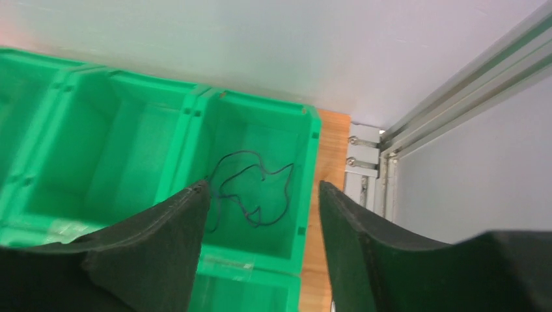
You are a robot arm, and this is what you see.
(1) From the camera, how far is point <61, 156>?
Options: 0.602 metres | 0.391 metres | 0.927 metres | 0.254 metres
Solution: 0.254 metres
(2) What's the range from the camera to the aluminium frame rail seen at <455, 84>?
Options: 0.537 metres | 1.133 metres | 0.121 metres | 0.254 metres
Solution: 0.254 metres
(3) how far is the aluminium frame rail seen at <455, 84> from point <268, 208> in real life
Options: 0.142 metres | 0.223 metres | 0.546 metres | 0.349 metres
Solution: 0.223 metres
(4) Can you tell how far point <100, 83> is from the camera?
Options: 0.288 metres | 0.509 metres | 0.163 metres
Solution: 0.288 metres
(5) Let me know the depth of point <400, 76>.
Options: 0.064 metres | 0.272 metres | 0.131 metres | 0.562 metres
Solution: 0.272 metres
